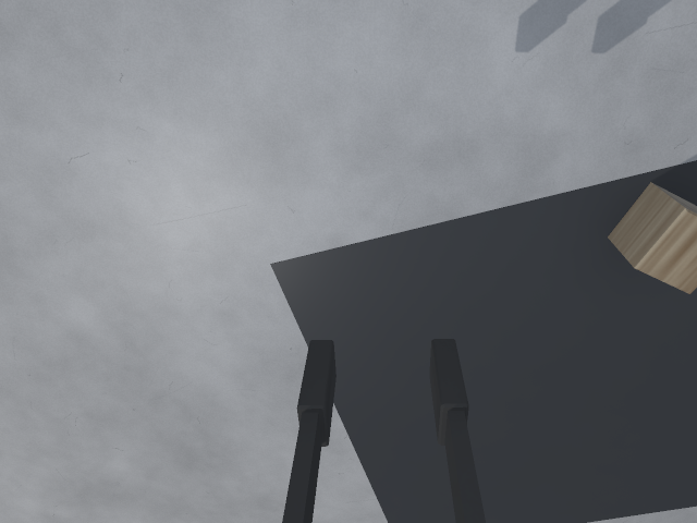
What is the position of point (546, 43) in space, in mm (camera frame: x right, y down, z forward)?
(85, -93, 199)

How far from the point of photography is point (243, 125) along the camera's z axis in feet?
0.748

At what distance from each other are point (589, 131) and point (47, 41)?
0.798ft

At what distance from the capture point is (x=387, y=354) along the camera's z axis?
289mm

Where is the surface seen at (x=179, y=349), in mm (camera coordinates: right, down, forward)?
(-101, 53, 299)

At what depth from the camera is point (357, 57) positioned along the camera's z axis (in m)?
0.209

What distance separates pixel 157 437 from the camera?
1.117 ft

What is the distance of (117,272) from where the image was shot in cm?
27.5

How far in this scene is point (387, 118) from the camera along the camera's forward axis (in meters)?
0.220

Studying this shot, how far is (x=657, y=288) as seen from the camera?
0.252 m

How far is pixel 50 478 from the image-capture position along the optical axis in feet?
1.215

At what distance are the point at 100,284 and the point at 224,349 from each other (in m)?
0.077

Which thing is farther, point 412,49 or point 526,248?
point 526,248

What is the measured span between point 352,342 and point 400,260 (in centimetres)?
6.3

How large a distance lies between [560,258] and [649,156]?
0.065 meters
